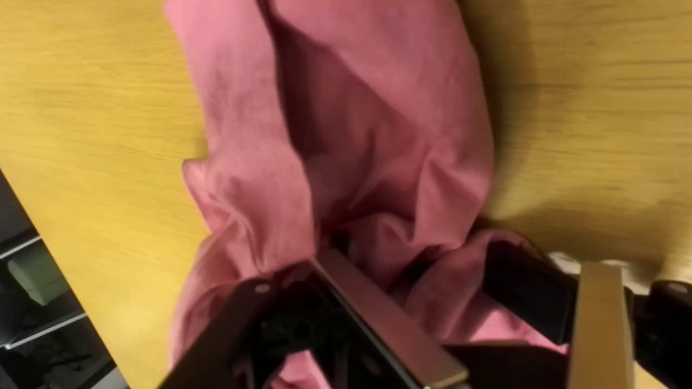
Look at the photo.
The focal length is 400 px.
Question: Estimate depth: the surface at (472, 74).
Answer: 122 millimetres

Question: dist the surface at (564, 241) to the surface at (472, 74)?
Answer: 71 millimetres

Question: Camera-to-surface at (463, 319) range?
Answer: 146 millimetres

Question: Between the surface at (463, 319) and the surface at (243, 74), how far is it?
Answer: 118 millimetres

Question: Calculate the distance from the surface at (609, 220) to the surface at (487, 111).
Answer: 54 millimetres

